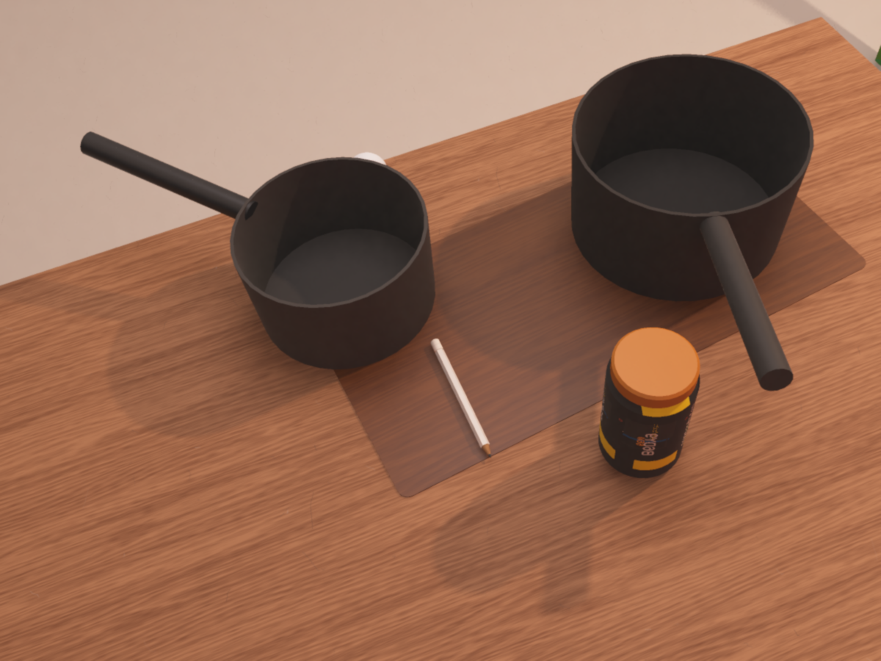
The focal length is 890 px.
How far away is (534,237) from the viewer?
853mm

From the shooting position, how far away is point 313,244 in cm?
86.8

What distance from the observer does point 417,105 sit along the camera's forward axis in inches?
81.63

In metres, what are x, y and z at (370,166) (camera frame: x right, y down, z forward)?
(-0.063, -0.148, 0.800)

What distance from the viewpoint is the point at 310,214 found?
84.8 centimetres

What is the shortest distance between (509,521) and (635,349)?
0.17 metres

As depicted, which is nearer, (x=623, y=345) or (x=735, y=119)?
(x=623, y=345)

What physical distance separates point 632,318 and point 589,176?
0.14 metres

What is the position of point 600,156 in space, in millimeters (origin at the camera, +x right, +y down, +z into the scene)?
(158, -172, 877)

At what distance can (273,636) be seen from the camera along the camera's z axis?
65.5 centimetres

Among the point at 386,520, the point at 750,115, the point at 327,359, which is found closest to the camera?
the point at 386,520

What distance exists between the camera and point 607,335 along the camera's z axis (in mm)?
781

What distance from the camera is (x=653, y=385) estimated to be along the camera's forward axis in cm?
60.7

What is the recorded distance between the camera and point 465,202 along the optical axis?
889 mm

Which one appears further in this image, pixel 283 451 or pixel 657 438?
pixel 283 451

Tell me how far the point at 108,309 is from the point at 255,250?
16.3cm

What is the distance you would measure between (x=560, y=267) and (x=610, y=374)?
8.41 inches
